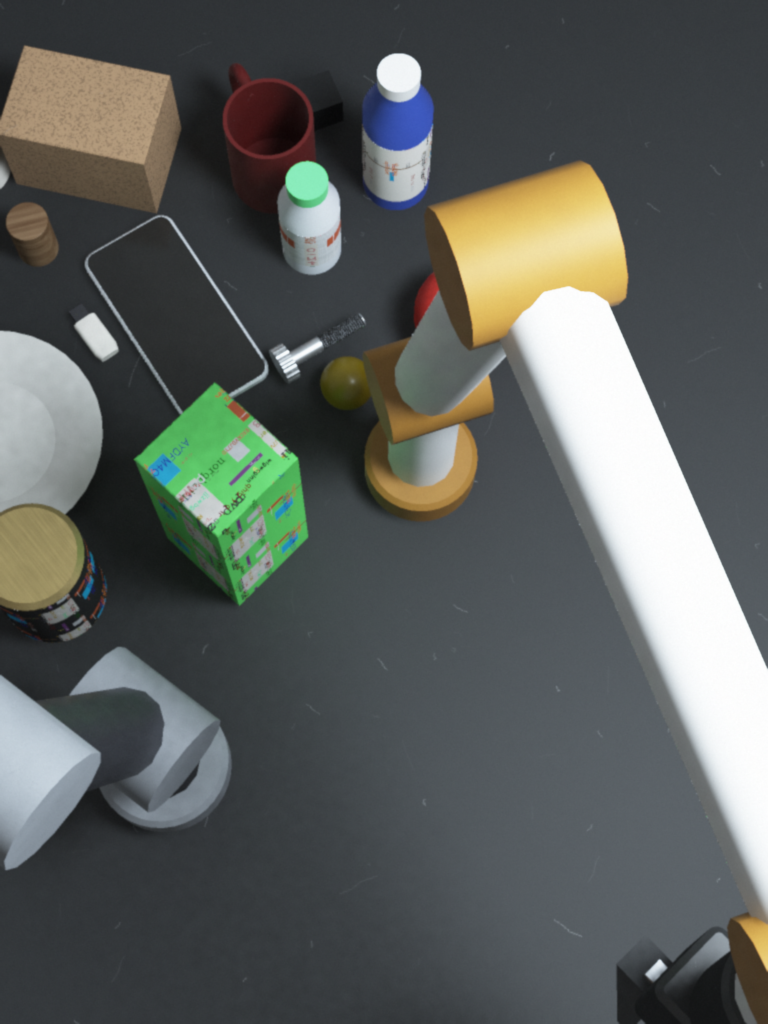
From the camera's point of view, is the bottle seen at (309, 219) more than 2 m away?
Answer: no
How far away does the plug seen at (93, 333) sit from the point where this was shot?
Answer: 1.30 m
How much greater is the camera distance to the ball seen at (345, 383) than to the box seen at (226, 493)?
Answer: 0.18 m
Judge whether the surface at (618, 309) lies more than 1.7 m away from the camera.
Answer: no
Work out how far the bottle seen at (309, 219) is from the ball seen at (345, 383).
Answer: 0.12 m
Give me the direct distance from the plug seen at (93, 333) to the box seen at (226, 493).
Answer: 0.28 m
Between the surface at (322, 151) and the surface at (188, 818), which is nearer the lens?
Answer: the surface at (188, 818)
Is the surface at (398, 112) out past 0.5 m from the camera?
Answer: yes
